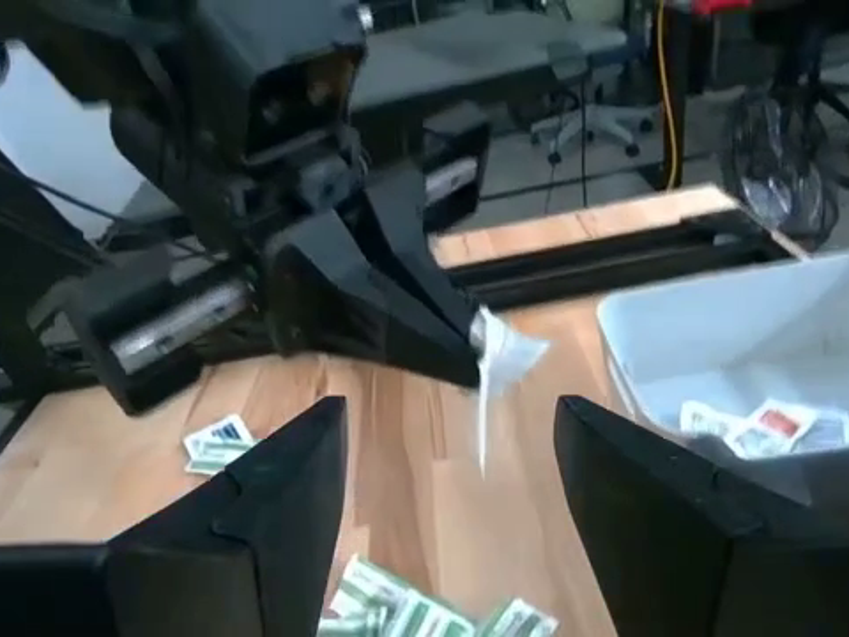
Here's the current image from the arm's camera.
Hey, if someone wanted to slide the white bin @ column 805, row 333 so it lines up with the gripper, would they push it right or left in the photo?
left
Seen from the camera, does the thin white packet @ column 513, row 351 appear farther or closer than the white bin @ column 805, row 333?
closer
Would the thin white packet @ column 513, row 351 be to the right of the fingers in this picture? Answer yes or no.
Yes
